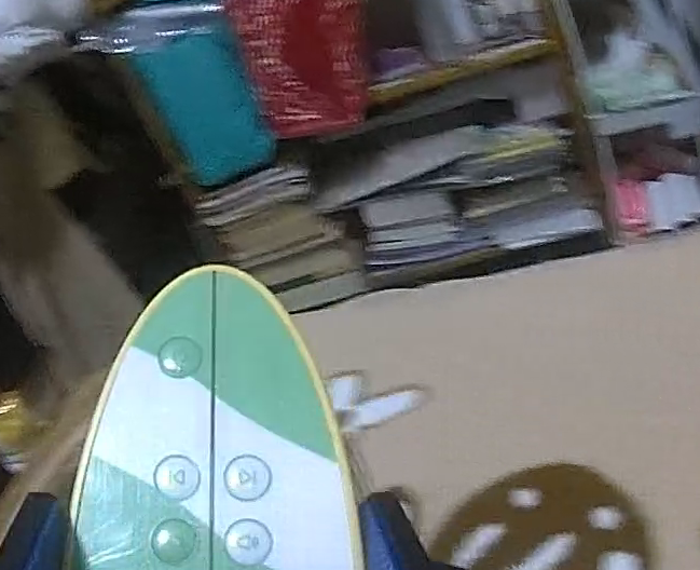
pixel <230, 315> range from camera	12.4 cm
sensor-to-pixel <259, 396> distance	11.7 cm
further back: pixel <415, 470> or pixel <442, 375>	pixel <442, 375>
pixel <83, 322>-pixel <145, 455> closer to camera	pixel <145, 455>
